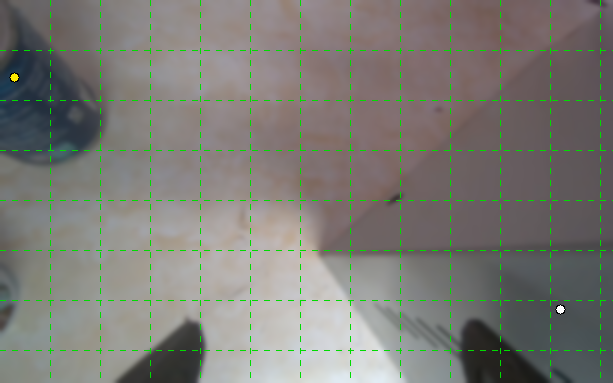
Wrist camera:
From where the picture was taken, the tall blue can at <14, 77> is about 18.4 centimetres away.
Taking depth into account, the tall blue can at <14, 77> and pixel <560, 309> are 28.9 centimetres apart.
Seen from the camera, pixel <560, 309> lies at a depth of 6.7 centimetres.
